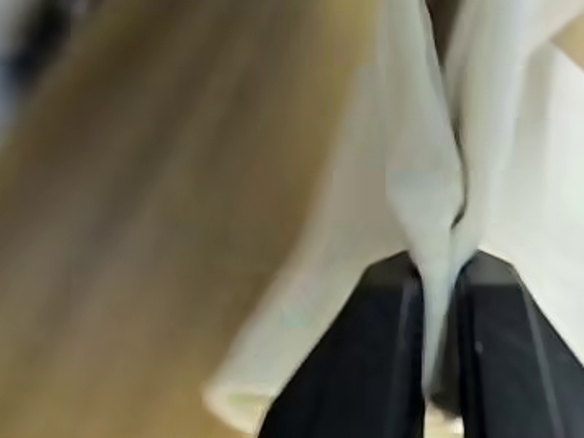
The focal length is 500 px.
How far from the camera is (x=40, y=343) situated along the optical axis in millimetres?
155

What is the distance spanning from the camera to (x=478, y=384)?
5.7cm

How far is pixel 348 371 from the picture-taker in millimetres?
63

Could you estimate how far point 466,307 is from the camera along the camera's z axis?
0.07 meters

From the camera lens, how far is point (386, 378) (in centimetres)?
6.0

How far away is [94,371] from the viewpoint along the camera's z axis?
15.6 cm

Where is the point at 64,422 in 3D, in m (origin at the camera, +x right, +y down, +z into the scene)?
(-0.061, 0.056, 0.151)

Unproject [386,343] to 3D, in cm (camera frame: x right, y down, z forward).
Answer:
(1.2, 1.6, 6.4)

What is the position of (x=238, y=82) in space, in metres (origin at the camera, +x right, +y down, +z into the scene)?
(-0.020, -0.053, 0.203)

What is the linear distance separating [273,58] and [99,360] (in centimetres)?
12.9

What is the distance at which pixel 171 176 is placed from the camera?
18.3cm

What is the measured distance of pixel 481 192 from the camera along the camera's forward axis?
3.02 inches

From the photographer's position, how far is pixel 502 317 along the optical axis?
0.06 meters
